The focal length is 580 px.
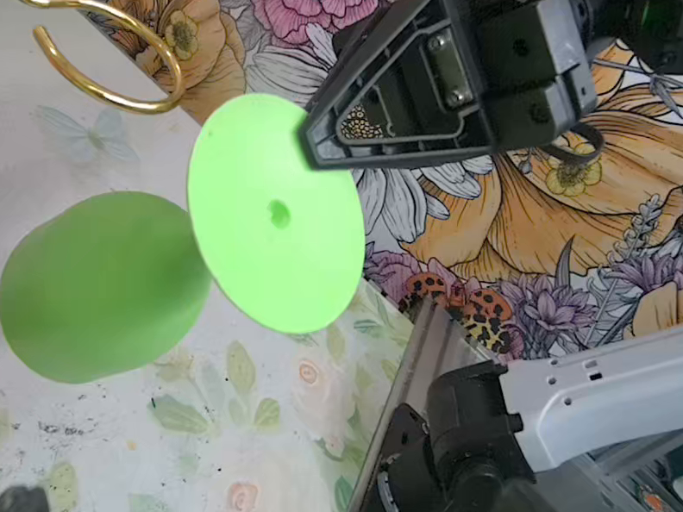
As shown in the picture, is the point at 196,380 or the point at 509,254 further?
the point at 509,254

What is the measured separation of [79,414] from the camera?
419 millimetres

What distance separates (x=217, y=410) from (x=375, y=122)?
13.34 inches

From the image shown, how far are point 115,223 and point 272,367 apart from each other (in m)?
0.347

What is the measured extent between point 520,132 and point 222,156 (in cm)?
11.8

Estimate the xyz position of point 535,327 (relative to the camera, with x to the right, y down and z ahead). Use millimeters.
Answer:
(246, 81, 809)

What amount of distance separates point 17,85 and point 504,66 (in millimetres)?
555

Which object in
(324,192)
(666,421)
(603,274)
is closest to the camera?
(324,192)

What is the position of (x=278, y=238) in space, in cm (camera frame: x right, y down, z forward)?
(-2.1, -0.6, 18.5)

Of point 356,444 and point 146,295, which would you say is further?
point 356,444

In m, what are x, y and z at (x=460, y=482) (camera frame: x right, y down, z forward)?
(0.086, 0.157, 0.474)

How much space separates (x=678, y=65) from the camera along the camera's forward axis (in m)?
0.282

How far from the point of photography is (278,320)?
0.177 meters

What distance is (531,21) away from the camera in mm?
214

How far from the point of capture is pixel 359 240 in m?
0.213

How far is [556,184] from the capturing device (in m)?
0.727

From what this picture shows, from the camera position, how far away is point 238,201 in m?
0.175

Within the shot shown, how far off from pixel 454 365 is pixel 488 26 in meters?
0.586

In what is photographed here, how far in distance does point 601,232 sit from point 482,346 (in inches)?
8.30

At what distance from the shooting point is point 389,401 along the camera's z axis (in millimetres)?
646

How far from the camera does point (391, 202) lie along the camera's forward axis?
799 millimetres

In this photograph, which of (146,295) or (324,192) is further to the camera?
(146,295)

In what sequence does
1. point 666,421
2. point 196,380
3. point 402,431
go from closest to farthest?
point 666,421
point 196,380
point 402,431
